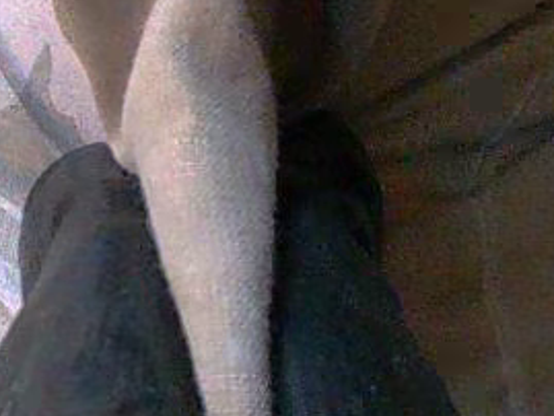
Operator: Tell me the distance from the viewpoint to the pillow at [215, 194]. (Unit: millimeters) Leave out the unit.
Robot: 60
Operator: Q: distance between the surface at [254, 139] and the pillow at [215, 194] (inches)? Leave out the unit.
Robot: 0.2
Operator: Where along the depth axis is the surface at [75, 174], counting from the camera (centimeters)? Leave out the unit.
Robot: 7.0
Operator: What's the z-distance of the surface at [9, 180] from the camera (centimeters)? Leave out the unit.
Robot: 9.6
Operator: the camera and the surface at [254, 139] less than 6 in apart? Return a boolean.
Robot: true
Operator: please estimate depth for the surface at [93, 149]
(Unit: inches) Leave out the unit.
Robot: 2.9
